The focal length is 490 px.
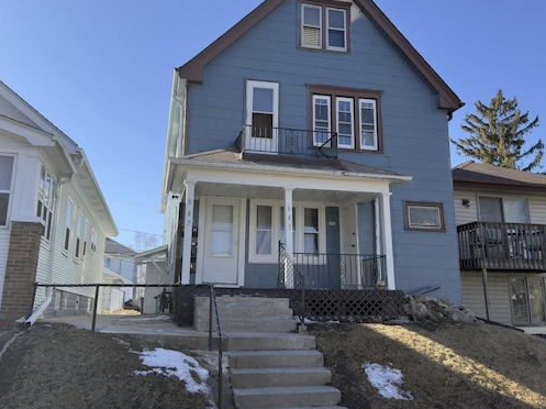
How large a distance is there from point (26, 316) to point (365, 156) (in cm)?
842

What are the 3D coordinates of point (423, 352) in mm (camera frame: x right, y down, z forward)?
(2394, 2345, 7801)

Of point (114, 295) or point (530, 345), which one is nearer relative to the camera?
point (530, 345)

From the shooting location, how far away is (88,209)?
17113 mm

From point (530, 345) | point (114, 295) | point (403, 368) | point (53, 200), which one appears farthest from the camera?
point (114, 295)

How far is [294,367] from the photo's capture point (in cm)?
691

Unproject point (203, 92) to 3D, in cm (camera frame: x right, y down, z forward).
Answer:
(-169, -273, 1186)

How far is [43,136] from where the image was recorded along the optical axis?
8430 millimetres

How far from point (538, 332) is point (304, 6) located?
37.7 ft

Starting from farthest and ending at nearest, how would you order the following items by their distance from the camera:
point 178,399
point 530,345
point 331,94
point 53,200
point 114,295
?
point 114,295 → point 331,94 → point 53,200 → point 530,345 → point 178,399

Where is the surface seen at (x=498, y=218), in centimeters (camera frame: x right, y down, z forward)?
(705, 42, 1521)

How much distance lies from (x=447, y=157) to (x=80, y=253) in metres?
11.5

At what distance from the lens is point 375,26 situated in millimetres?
13498

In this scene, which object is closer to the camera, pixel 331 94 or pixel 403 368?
pixel 403 368

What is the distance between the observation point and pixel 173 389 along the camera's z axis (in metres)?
5.67

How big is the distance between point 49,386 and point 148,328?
2.87 meters

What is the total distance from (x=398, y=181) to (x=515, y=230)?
481cm

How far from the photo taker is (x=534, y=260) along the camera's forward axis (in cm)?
1351

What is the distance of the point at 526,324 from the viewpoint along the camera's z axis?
14.5 metres

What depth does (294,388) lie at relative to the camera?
6.33 metres

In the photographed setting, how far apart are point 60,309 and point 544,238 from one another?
13.0m

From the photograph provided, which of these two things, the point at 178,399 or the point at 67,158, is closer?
the point at 178,399

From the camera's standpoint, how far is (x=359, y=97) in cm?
1295
